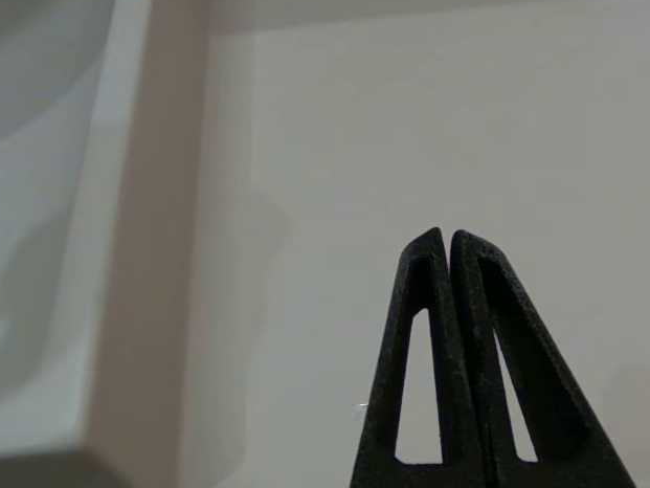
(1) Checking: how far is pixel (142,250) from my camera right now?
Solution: 227 mm, roughly.
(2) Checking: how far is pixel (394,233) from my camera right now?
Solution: 261 mm, roughly.
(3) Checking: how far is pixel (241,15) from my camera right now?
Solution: 354 mm, roughly.
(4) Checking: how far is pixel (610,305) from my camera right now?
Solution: 229 mm, roughly.
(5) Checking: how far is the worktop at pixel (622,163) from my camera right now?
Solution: 264 mm, roughly.
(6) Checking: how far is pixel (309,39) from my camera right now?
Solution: 337 mm, roughly.
